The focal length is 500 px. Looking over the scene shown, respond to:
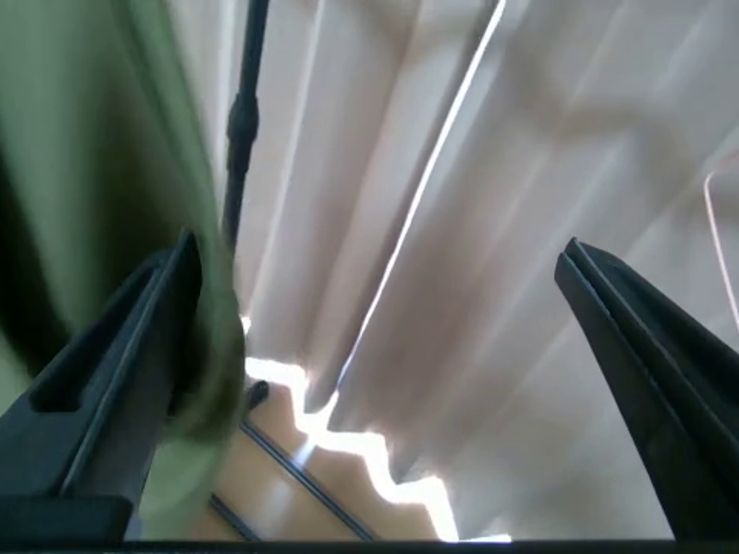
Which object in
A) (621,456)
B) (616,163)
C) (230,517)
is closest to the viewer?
(616,163)

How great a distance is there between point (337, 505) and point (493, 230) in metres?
0.710

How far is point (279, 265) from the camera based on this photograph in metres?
0.961

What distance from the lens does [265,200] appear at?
868 millimetres

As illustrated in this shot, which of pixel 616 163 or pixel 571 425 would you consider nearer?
pixel 616 163

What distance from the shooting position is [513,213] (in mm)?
636

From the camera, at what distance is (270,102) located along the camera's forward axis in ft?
2.398

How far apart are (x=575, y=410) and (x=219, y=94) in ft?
2.346

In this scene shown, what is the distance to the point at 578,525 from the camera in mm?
853

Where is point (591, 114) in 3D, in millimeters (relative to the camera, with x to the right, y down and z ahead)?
(226, -165, 517)

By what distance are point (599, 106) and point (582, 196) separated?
0.100 m

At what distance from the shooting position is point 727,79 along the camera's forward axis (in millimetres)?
436

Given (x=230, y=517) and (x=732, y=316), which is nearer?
(x=732, y=316)

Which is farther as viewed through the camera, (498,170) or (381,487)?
(381,487)

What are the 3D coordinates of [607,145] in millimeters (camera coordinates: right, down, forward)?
(244, -135, 523)

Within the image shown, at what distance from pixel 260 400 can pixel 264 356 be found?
0.105 meters

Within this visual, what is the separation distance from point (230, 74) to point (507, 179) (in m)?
0.430

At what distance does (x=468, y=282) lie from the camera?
28.95 inches

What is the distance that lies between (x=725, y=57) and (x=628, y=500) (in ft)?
2.028

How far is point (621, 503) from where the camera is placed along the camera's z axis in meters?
0.766

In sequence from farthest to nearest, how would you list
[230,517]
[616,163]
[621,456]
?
[230,517] > [621,456] > [616,163]

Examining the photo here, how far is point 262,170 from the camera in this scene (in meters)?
0.822

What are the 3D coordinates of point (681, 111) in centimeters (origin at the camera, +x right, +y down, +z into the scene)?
(28.5, -15.2, 46.8)
